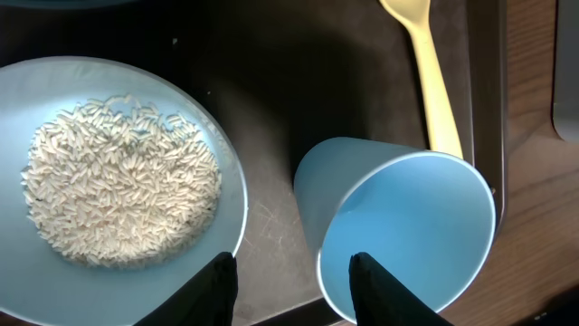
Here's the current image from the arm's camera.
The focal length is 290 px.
**Question:** The small light-blue cup near [407, 227] from the white bowl near [232, 213], distance? Answer in a sentence.
**Answer:** The segment joining the small light-blue cup near [407, 227] and the white bowl near [232, 213] has a length of 9.4 centimeters.

**Question:** Point [199, 81] from point [162, 86], distance? Answer in a sentence.
**Answer:** The segment joining point [199, 81] and point [162, 86] has a length of 4.8 centimeters.

**Question:** Point [89, 179] from point [230, 292], distance? Answer in a sentence.
**Answer:** The segment joining point [89, 179] and point [230, 292] has a length of 10.4 centimeters.

**Question:** Point [515, 100] from point [272, 28], distance? Answer in a sentence.
**Answer:** The segment joining point [515, 100] and point [272, 28] has a length of 18.3 centimeters.

**Question:** How much further from the camera does the white bowl near [232, 213] appear to be than point [162, 86]? Answer in a sentence.
**Answer:** The white bowl near [232, 213] is more remote from the camera than point [162, 86] by 3.3 centimeters.

